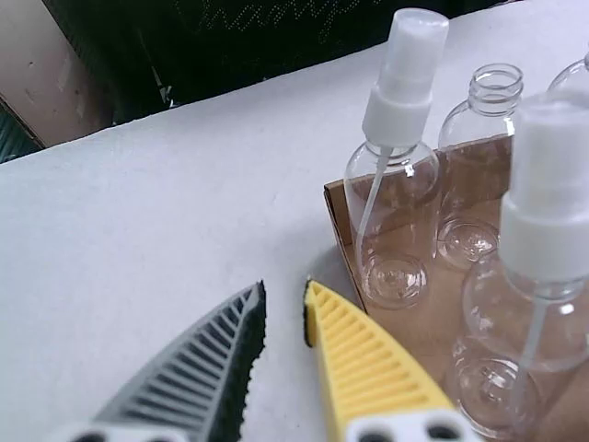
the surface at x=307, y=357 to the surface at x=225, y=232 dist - 0.11 metres
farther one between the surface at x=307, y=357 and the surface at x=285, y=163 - The surface at x=285, y=163
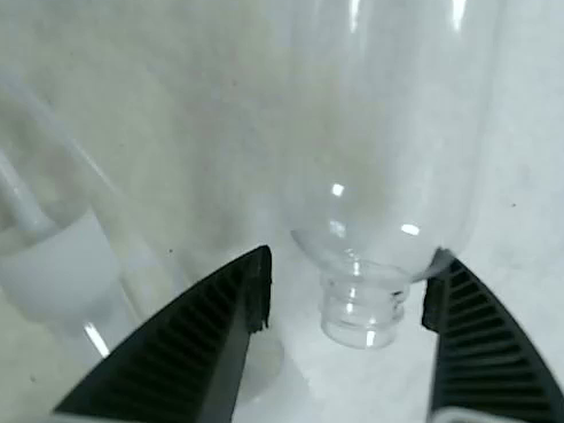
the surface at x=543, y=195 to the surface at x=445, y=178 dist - 0.03 metres
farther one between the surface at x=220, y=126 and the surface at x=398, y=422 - The surface at x=398, y=422
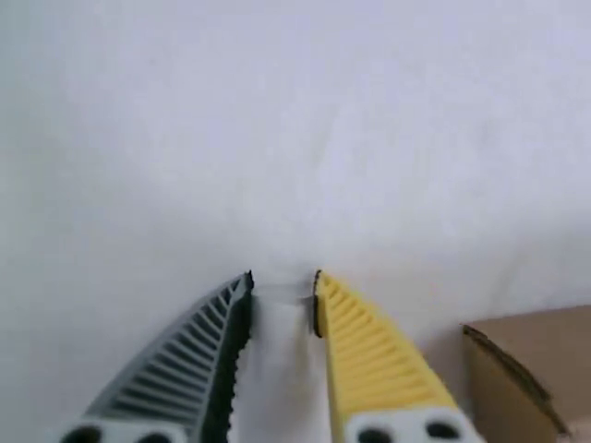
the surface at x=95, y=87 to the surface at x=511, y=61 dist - 0.13 metres
